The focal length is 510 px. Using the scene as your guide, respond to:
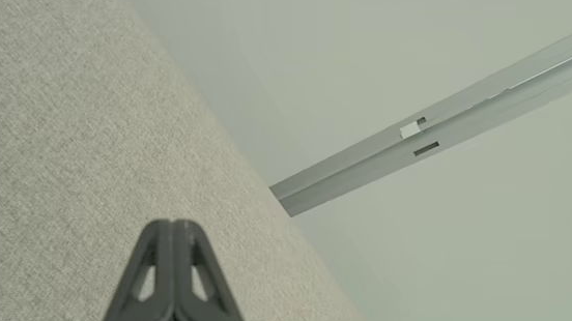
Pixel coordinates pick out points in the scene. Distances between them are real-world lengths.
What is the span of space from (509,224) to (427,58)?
308 mm

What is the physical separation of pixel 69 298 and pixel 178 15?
58.7 cm

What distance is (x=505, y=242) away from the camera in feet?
2.913

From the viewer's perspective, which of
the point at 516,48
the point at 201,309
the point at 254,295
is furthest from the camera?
the point at 516,48

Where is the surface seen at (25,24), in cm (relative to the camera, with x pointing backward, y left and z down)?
(-24.7, 13.4, -7.3)

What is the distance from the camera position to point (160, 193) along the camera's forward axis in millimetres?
285

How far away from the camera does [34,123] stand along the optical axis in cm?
21.5

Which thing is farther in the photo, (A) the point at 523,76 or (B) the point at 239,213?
(A) the point at 523,76

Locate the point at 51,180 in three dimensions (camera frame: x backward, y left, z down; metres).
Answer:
(-0.208, 0.102, 0.008)

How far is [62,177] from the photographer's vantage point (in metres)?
0.215

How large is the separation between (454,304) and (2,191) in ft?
2.931

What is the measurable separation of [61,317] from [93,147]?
0.322 ft

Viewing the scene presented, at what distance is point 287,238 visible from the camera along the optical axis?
1.464 feet

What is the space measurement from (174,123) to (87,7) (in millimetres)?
96

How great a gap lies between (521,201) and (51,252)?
0.797 m

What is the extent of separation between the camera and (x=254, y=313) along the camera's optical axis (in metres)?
0.315

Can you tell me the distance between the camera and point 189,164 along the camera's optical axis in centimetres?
33.7

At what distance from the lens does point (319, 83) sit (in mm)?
760

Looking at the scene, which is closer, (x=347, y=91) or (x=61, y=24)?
(x=61, y=24)

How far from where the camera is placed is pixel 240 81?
755 mm

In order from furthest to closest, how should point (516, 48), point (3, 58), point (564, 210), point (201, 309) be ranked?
point (564, 210) → point (516, 48) → point (3, 58) → point (201, 309)

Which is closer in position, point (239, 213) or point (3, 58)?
point (3, 58)

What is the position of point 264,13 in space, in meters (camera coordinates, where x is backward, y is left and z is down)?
(-0.712, 0.031, -0.196)
